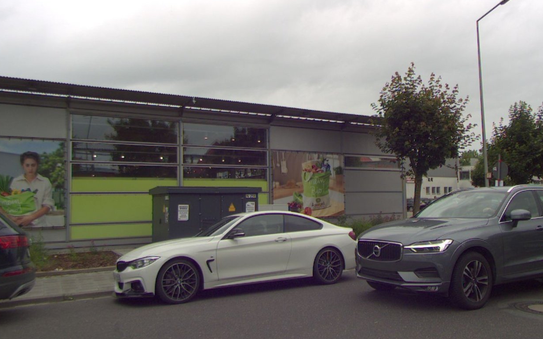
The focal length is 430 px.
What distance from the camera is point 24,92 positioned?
45.3 ft

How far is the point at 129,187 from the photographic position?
15.4 meters

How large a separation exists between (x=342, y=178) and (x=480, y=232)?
14054 mm

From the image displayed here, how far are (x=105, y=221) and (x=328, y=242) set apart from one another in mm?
9674

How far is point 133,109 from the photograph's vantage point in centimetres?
1548

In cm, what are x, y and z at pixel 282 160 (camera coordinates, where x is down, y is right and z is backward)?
(-35, 49, -1824)

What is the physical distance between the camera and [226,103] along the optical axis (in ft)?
55.3

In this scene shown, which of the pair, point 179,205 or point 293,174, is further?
point 293,174

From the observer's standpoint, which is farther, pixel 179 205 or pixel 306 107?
pixel 306 107

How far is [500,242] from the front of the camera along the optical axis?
5.84 metres

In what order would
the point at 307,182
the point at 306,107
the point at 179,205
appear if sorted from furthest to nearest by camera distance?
the point at 307,182 → the point at 306,107 → the point at 179,205

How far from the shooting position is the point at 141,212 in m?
15.5

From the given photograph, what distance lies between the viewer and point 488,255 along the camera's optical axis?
5736mm

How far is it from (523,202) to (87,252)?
10467 mm

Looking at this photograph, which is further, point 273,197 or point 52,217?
point 273,197

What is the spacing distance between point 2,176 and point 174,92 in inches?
230

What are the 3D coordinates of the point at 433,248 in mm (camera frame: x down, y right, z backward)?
(996, 2129, -5613)

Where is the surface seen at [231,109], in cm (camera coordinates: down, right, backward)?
(-225, -156, -1711)

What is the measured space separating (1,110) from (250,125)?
9.95m

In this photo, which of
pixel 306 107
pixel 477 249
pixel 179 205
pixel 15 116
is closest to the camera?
pixel 477 249

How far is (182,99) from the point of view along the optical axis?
1585 centimetres

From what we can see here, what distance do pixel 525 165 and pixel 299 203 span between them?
13.9m

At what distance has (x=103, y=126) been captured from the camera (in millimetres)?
16848
